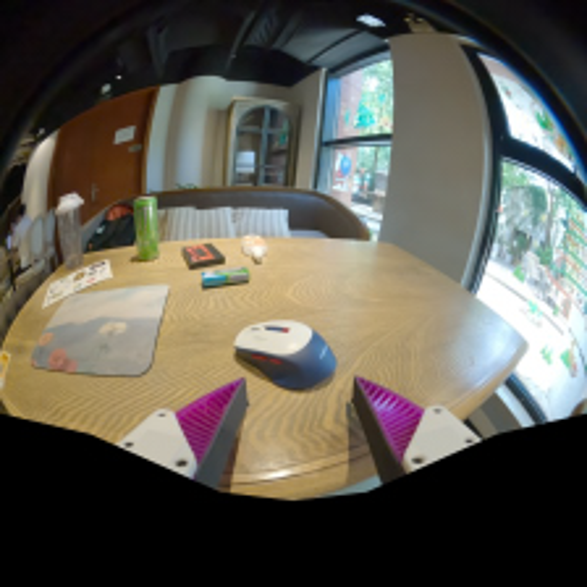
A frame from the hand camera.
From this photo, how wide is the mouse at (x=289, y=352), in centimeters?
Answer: approximately 6.1 cm
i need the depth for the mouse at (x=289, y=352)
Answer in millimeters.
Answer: approximately 206 mm
